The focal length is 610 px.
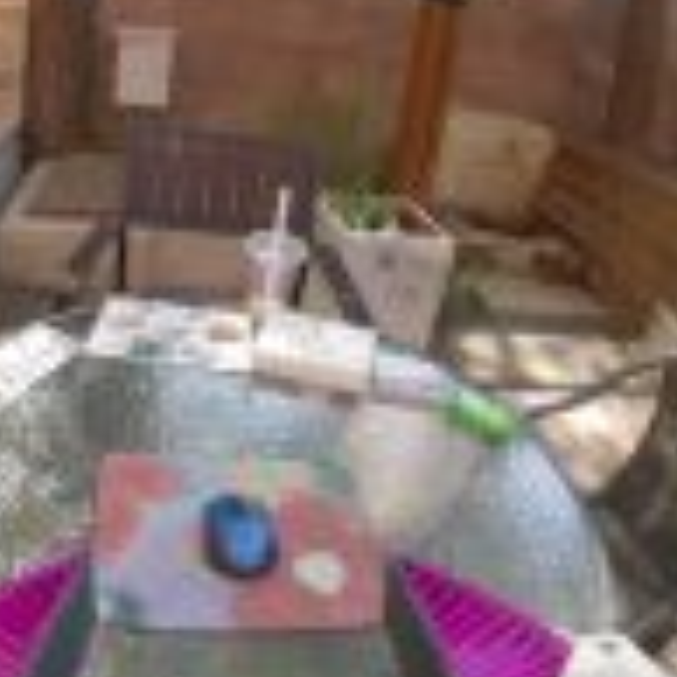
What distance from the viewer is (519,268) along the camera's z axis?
11.327 feet

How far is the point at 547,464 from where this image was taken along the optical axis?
2.367 ft

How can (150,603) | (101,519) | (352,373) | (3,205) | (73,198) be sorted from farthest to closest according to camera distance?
(3,205) > (73,198) > (352,373) > (101,519) > (150,603)

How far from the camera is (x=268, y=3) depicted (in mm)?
3095

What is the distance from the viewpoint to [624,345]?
9.610 ft

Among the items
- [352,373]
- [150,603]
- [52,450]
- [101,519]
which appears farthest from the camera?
[352,373]

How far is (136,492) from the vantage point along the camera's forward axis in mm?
544

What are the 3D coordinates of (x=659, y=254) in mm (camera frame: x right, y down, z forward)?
(1735, -436, 2912)

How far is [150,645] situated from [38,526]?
0.155 metres

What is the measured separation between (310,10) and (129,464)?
328.9cm

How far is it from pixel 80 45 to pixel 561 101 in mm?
3073

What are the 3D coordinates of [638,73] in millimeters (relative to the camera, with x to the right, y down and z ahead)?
(1888, -1571, 3118)

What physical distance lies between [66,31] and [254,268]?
2.658 m

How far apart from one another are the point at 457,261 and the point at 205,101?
169.2 cm

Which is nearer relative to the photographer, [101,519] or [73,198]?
[101,519]

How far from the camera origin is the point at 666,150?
4.124 metres

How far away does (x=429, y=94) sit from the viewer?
2338 millimetres

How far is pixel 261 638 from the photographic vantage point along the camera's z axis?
0.445m

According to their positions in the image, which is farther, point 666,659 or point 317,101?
point 317,101

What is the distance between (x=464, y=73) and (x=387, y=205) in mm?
1828

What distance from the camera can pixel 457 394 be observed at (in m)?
0.794

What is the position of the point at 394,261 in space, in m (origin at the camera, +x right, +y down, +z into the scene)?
(0.192, -0.257, 2.043)

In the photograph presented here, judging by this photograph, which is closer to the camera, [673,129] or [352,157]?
[352,157]
